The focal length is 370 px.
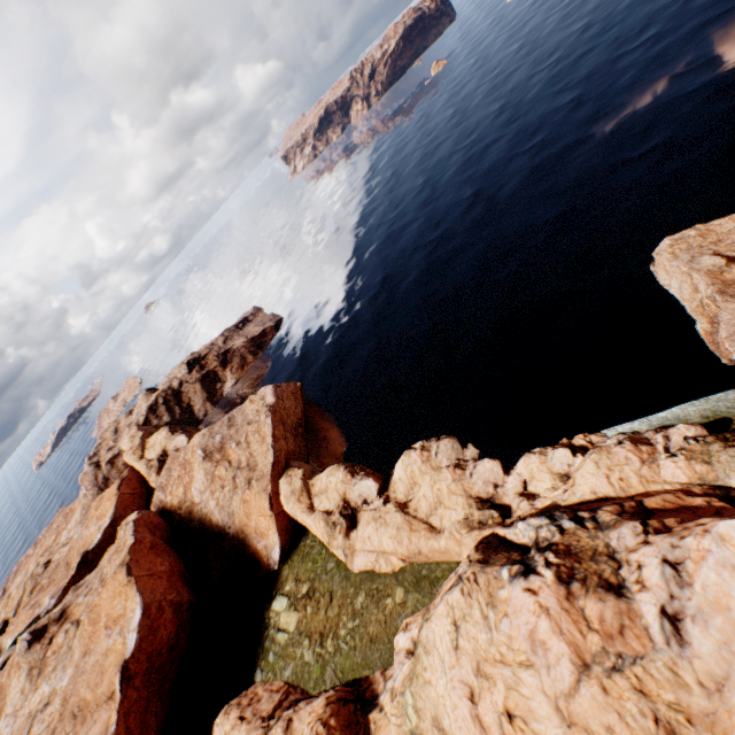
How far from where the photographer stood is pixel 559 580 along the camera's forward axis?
1597cm

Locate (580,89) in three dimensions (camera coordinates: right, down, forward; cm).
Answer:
(3310, -4327, 5709)

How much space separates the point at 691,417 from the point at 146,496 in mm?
75119

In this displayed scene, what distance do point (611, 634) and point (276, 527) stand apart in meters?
31.3

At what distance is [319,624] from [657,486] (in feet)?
85.8

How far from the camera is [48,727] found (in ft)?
102

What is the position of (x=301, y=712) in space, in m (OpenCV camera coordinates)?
(-4.01, 20.95, 22.31)

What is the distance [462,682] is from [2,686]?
58.1m

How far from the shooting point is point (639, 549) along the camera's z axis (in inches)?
625

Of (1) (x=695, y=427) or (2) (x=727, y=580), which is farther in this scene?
(1) (x=695, y=427)

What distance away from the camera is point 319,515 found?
34531 mm

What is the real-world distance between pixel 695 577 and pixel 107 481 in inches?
3631

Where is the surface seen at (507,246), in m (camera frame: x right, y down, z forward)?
(17.71, -15.38, 46.66)

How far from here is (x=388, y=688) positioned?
2136 cm

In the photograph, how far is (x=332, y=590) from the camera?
3136 cm

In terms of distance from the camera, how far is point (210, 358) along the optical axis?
7888cm

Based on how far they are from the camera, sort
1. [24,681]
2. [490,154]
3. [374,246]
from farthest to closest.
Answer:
[374,246] → [490,154] → [24,681]

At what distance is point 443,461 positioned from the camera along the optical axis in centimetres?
3344

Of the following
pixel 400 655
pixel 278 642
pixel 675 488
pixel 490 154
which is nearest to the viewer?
pixel 675 488

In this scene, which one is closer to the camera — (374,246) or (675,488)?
(675,488)

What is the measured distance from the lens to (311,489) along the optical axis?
126 feet

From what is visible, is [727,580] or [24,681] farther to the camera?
[24,681]

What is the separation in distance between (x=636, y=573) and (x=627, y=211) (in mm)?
36191
